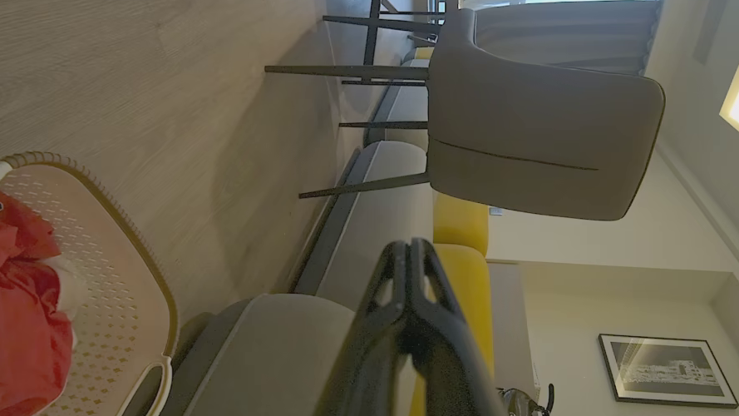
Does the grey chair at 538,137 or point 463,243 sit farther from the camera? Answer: point 463,243
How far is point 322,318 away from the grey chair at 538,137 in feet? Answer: It comes to 2.1 feet.
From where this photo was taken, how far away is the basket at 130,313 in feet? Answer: It's roughly 1.7 feet from the lens.
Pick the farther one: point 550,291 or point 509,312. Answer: Point 550,291 is farther.
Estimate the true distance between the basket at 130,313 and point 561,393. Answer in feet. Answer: Just about 7.2 feet.
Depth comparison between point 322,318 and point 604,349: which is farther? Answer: It's point 604,349.
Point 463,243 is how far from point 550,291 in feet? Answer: It's about 2.4 feet.
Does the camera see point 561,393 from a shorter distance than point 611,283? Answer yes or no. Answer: Yes
